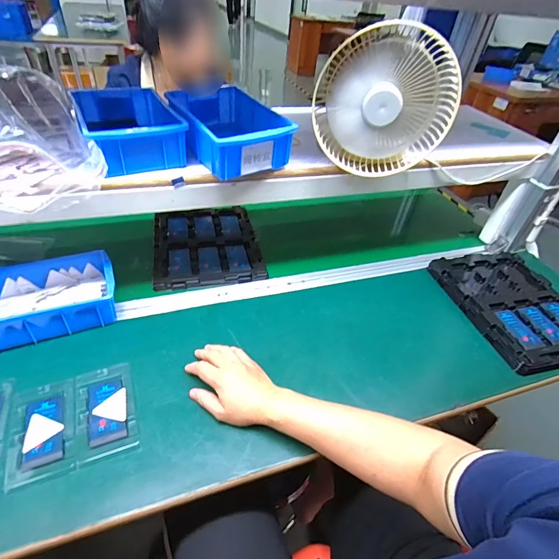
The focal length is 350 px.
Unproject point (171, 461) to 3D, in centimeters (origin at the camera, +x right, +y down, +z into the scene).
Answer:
(-13.5, 22.7, 43.7)

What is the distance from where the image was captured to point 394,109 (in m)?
0.50

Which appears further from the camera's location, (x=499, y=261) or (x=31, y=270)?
(x=499, y=261)

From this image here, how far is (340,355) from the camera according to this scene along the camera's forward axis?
1.903ft

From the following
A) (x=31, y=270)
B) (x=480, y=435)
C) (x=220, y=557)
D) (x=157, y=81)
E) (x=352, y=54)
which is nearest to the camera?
(x=220, y=557)

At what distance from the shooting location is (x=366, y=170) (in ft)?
1.88

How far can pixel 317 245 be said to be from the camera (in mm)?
1219

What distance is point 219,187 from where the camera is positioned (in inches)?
21.17

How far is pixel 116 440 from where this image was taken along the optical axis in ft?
1.46

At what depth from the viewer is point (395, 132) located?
561mm

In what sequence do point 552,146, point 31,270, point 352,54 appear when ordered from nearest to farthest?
1. point 352,54
2. point 31,270
3. point 552,146

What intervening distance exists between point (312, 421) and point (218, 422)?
0.13 metres

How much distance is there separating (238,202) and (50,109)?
0.27m

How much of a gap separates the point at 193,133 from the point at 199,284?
0.27 meters

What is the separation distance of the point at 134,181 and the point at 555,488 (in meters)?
0.53

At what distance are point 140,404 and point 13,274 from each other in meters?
0.32

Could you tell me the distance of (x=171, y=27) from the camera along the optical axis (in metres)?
0.98

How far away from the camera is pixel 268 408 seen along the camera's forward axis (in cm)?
45.2

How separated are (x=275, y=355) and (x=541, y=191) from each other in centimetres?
66.8

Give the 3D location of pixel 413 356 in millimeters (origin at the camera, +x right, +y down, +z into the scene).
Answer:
(229, 133, 605)

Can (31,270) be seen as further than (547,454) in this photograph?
No

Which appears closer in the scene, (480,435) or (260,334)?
(260,334)

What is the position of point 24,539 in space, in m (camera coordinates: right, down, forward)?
(-0.271, 0.277, 0.372)
